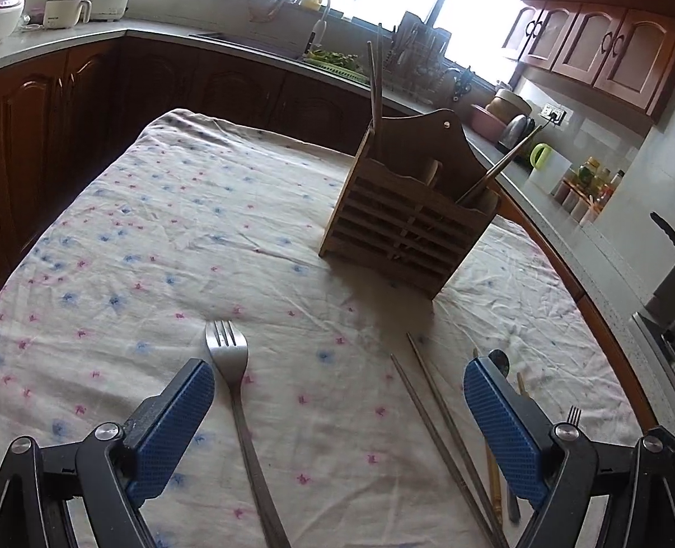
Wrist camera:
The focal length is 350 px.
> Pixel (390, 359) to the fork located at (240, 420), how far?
5.5 inches
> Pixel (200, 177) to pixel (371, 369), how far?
11.7 inches
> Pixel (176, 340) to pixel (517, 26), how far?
82.3 inches
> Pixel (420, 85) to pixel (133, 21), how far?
57.8 inches
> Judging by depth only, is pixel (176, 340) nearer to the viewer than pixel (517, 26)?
yes
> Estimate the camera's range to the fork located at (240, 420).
7.8 inches
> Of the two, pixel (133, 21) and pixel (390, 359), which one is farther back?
pixel (133, 21)
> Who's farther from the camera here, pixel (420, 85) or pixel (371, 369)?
pixel (420, 85)
